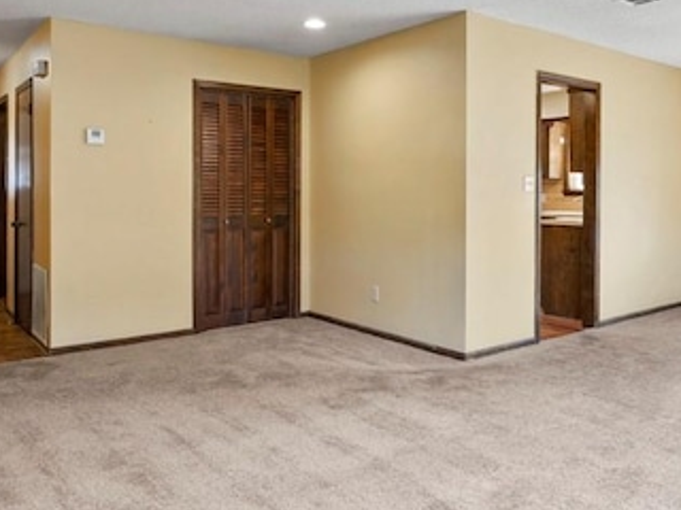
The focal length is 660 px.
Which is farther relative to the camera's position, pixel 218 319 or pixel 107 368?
pixel 218 319

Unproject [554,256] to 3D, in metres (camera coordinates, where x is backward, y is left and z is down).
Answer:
(-6.26, -2.05, 0.00)

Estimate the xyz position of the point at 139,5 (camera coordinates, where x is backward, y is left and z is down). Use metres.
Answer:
(-4.48, 1.38, -1.73)

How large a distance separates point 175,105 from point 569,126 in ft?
12.9

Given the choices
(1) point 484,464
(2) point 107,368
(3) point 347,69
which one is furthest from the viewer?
(3) point 347,69

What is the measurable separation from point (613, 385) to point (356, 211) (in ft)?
8.37

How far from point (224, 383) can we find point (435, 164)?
216 cm

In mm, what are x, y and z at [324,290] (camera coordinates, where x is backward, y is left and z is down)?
(-6244, 137, 307)

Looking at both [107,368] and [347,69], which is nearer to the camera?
[107,368]

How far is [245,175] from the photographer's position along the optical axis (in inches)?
237

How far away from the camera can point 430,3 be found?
431 cm

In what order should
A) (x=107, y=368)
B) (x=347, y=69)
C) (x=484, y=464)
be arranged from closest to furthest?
(x=484, y=464)
(x=107, y=368)
(x=347, y=69)

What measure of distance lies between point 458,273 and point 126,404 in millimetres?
2353

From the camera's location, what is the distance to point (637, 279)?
20.6 ft

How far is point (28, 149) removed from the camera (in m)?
5.62

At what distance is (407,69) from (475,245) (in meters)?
1.51

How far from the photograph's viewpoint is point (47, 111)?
4976 mm

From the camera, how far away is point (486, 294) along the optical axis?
4904 mm

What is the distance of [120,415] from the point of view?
3.72 metres

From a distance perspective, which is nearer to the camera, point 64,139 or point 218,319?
point 64,139

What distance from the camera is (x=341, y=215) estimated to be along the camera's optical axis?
19.5ft

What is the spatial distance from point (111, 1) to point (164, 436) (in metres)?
2.85

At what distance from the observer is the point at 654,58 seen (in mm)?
6032
